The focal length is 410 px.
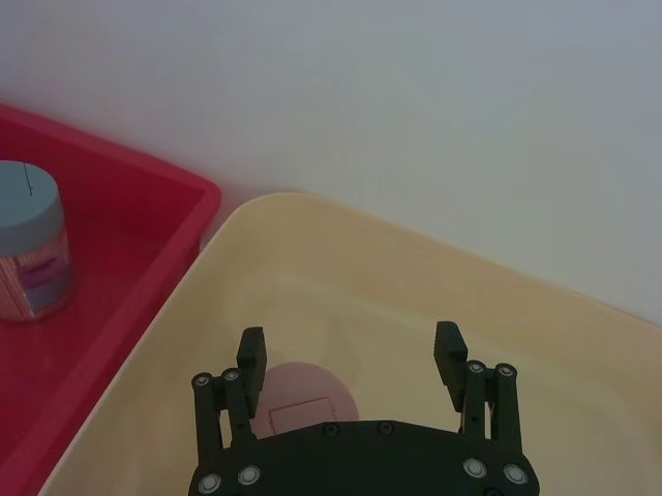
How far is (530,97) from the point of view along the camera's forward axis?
8.18 inches

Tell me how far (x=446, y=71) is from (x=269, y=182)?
13.3 centimetres

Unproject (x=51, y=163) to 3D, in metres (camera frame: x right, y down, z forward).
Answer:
(-0.181, -0.054, 0.259)

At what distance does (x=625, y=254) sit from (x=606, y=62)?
0.410ft

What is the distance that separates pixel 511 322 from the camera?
1.000 feet

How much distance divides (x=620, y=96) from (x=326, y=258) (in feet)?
0.64

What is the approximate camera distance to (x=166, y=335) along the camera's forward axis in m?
0.19

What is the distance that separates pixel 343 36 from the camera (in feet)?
0.69

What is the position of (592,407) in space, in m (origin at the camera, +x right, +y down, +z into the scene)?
(0.197, 0.122, 0.306)

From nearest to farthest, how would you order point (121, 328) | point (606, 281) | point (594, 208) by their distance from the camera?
point (121, 328), point (594, 208), point (606, 281)

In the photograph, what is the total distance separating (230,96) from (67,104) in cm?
11.9

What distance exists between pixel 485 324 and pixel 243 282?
18.4 centimetres

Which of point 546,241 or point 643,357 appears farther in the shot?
point 643,357

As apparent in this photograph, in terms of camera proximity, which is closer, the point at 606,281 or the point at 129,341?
the point at 129,341

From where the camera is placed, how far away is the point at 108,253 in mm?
270

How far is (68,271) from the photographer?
0.757ft

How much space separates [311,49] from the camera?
21.7 cm

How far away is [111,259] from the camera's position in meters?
0.27

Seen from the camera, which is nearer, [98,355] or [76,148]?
[98,355]

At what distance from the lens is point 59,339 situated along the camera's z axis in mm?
228

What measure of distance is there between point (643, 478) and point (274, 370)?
0.931ft

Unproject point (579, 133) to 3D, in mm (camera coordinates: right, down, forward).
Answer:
(131, -61, 214)

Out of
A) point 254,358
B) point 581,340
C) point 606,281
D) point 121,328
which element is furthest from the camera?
point 581,340
